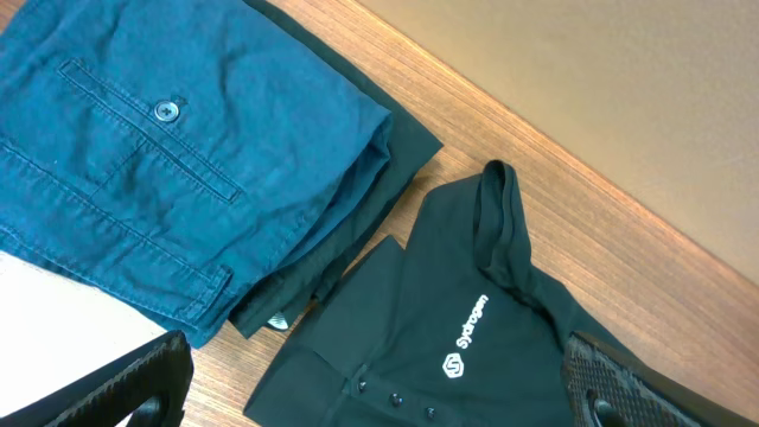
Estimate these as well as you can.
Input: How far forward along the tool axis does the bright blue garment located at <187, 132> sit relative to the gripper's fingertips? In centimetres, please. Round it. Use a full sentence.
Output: For the fingertips to be even with the bright blue garment, the arm must advance 20 centimetres.
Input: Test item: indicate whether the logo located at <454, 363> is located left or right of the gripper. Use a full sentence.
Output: The lateral correction needed for the logo located at <454, 363> is to the right.
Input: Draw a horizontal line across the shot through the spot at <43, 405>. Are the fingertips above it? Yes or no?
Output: Yes.
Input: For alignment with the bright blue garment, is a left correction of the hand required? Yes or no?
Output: Yes.
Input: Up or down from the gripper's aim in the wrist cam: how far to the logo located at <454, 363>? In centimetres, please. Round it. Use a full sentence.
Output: Aligning the fingers with the logo located at <454, 363>, as seen in the wrist camera, takes a vertical move of 24 centimetres down.
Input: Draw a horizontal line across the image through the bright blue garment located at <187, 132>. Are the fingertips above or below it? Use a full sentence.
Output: The fingertips appear below the bright blue garment located at <187, 132> in the image.
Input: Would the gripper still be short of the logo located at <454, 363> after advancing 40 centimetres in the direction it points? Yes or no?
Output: No.
